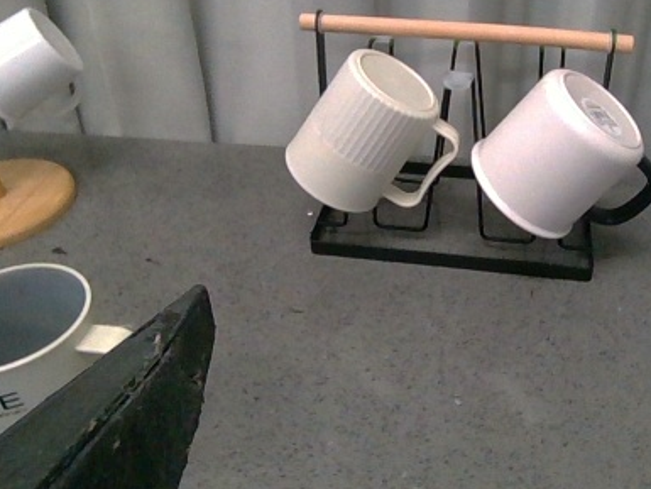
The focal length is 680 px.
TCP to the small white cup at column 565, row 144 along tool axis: 30.6 centimeters
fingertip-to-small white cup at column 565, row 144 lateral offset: 8.4 centimeters right
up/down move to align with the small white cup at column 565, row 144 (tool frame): 14.5 centimeters down
